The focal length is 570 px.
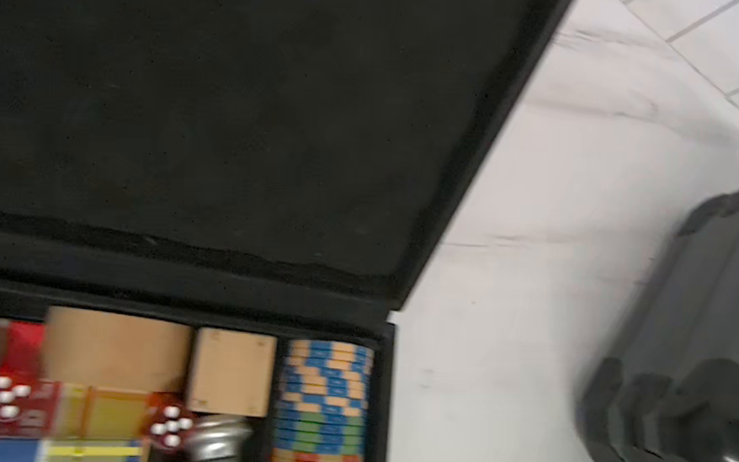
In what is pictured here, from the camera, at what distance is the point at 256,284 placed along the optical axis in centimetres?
24.3

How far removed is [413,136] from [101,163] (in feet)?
0.407

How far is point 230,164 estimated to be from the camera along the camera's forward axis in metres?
0.224

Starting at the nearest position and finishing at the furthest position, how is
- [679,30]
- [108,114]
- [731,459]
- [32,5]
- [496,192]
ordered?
[32,5]
[108,114]
[731,459]
[496,192]
[679,30]

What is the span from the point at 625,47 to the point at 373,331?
13.47 inches

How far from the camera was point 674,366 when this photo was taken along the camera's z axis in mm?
301

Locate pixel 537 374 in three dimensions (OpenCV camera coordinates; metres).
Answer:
(0.101, 0.079, 0.360)

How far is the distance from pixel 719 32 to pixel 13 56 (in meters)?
0.507

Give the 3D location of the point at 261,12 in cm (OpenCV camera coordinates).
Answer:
(-4.0, -7.6, 19.9)

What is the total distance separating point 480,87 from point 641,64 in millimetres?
312

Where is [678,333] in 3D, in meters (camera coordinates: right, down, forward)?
(0.166, 0.050, 0.321)

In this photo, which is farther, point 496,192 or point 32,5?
point 496,192

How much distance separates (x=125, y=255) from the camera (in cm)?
22.2

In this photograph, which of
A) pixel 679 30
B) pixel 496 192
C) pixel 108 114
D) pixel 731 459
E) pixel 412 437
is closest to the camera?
pixel 108 114

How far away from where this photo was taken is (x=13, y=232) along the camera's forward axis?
20.6cm

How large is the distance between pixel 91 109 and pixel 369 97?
105 millimetres

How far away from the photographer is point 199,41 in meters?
0.196

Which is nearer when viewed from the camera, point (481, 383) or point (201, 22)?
point (201, 22)

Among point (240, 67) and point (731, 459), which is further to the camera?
point (731, 459)

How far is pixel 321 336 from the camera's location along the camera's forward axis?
9.99 inches

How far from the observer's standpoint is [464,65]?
223mm

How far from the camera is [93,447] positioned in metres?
0.212

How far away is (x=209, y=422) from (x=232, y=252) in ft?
0.213
